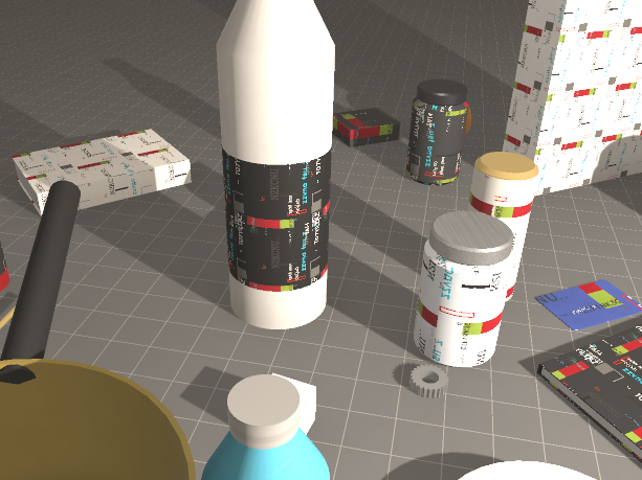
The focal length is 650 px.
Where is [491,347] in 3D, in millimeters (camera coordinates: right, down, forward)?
(137, 86, 522)

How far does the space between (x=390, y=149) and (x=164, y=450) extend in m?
0.66

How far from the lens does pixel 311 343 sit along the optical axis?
548 millimetres

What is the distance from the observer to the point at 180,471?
321 millimetres

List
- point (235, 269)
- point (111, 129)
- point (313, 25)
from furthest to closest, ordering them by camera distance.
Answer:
1. point (111, 129)
2. point (235, 269)
3. point (313, 25)

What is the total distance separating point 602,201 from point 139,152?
57.4 cm

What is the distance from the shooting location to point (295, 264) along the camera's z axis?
0.53 metres

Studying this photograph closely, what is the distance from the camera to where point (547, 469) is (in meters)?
0.41

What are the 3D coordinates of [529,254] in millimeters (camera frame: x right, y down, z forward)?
(218, 15, 683)

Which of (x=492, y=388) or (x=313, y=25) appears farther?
(x=492, y=388)

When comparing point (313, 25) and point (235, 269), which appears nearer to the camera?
point (313, 25)

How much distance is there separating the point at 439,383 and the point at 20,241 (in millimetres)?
458

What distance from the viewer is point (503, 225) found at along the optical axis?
50.0 cm

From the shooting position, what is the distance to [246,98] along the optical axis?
0.46 meters

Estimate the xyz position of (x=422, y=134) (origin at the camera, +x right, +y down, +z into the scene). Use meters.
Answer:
(0.123, -0.128, 0.790)

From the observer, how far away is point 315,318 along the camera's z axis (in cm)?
57.8

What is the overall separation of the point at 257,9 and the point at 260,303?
237 mm

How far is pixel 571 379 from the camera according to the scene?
0.50m

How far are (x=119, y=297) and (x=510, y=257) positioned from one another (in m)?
0.35

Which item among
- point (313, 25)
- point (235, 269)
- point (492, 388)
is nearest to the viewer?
point (313, 25)

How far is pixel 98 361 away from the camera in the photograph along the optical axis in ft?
1.71

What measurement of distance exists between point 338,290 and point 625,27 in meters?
0.45
